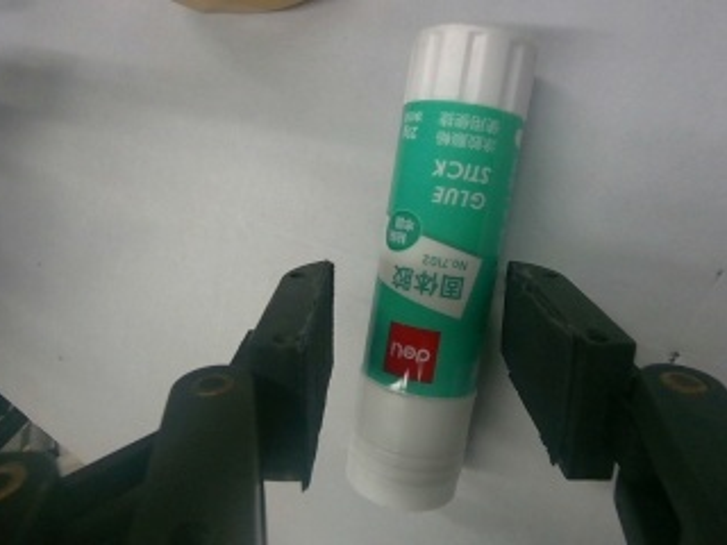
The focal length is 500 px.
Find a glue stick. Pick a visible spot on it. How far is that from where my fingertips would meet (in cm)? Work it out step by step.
Where the fingertips would meet: pixel (415, 300), depth ≈ 11.2 cm
Glue stick: pixel (471, 62), depth ≈ 8.9 cm
Ahead = object depth - fingertip depth = 8.9 - 11.2 = -2.3 cm
Right of the fingertips ≈ 0.8 cm
Down from the fingertips ≈ -4.4 cm
Distance = √(ahead² + right² + down²) = √((-2.3)² + 0.8² + (-4.4)²) = 5.0 cm
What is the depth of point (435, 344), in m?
0.096
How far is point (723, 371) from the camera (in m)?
0.093
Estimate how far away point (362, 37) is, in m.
0.127
